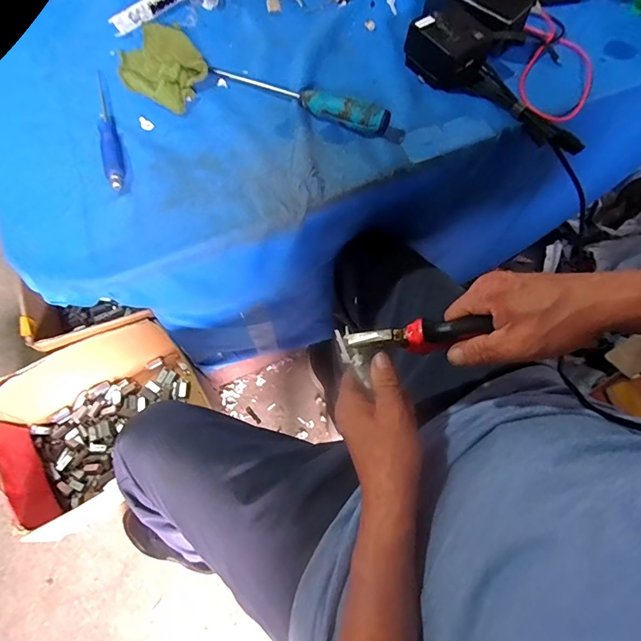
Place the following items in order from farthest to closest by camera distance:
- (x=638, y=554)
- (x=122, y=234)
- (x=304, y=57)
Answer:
(x=304, y=57) → (x=122, y=234) → (x=638, y=554)

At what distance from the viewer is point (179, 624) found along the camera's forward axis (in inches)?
31.99

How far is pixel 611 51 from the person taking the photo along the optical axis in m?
0.549

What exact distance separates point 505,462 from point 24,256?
0.466 m

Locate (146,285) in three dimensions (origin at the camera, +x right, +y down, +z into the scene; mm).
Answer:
(-178, -36, 427)

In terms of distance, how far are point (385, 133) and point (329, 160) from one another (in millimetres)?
71

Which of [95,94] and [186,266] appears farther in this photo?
[95,94]

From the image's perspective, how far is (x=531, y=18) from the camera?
579 mm

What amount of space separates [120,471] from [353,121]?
500mm

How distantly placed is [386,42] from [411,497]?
0.555 meters

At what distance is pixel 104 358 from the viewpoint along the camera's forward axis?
3.094ft

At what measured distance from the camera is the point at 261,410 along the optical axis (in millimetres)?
984

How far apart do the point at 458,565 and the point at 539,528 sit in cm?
6.2

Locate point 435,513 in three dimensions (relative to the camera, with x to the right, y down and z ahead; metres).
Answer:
(0.090, 0.151, 0.326)

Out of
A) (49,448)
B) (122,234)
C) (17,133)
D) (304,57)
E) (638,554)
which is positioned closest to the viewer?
(638,554)

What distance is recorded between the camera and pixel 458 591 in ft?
0.912

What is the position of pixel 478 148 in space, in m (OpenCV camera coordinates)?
(0.189, -0.206, 0.500)

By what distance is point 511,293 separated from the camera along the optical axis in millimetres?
306

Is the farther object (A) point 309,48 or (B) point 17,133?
(A) point 309,48

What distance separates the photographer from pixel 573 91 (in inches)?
20.68

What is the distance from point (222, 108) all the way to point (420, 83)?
246 millimetres

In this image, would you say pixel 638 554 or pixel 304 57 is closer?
pixel 638 554

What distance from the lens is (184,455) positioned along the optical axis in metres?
0.463
